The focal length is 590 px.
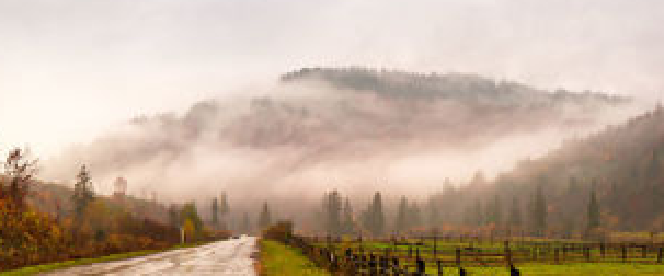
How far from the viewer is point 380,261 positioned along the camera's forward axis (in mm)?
29358

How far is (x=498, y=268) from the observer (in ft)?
187

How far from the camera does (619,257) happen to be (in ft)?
255

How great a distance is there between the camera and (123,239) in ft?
230

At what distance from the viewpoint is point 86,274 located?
3106 cm

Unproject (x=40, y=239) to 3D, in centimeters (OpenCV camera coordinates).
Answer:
(-2486, 866, 4649)

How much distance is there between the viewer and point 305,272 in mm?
36042

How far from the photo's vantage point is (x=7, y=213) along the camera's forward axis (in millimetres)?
45168

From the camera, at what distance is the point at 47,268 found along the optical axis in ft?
117

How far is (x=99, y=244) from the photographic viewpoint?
60175 mm
